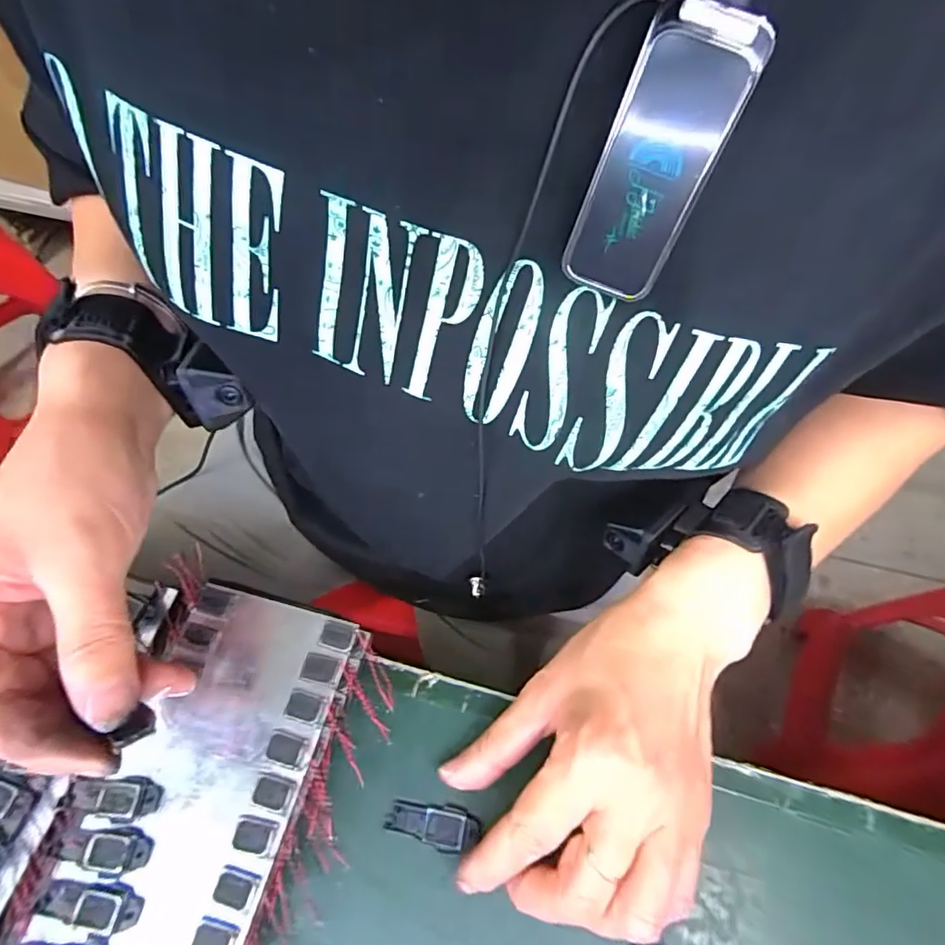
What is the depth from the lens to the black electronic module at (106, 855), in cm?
22.1
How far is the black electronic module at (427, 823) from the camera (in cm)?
24.5
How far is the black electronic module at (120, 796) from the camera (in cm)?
23.0
